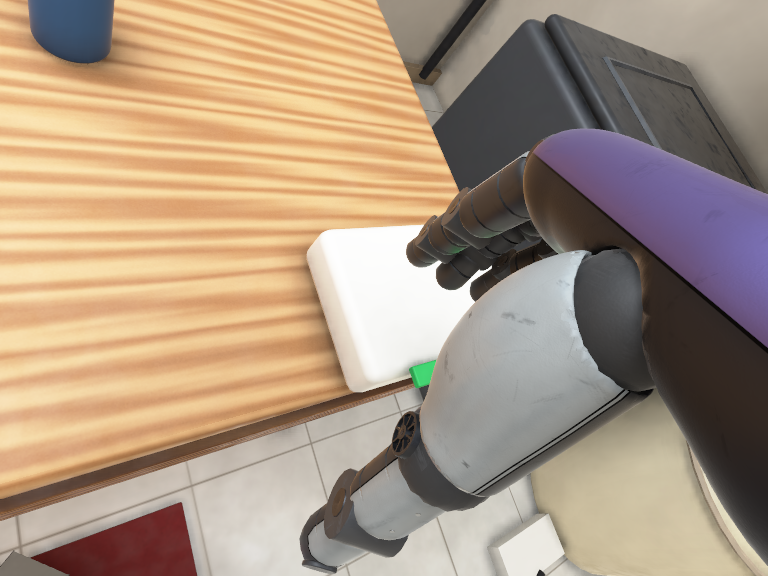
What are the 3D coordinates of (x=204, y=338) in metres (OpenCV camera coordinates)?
(-0.157, 0.044, 0.406)

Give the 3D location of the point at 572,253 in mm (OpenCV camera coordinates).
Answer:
(54, -10, 133)

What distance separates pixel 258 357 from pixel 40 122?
282 mm

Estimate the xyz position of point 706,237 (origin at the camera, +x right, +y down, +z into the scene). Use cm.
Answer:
(7.0, -1.1, 10.2)

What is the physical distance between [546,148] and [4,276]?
0.389m

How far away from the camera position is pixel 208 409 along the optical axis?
38.5cm

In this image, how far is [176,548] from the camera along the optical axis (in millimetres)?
968

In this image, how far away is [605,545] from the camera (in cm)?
133.0

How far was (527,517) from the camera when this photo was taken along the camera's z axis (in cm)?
146.9

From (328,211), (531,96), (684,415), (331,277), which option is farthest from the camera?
(531,96)

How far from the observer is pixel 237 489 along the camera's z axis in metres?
1.082

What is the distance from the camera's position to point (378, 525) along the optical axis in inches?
7.25

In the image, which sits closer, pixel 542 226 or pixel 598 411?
pixel 598 411

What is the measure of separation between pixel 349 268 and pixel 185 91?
27.1 centimetres

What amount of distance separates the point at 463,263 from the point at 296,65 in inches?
16.57

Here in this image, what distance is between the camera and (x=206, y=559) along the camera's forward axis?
997mm

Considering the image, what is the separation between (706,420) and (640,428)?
4.567 ft

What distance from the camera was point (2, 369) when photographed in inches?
12.86

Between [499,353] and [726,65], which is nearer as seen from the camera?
[499,353]

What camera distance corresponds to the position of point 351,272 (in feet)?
1.470

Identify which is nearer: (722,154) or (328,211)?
(328,211)

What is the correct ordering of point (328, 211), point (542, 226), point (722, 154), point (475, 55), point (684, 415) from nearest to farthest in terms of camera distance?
point (684, 415), point (542, 226), point (328, 211), point (722, 154), point (475, 55)

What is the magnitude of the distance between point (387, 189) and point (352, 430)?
0.866 m
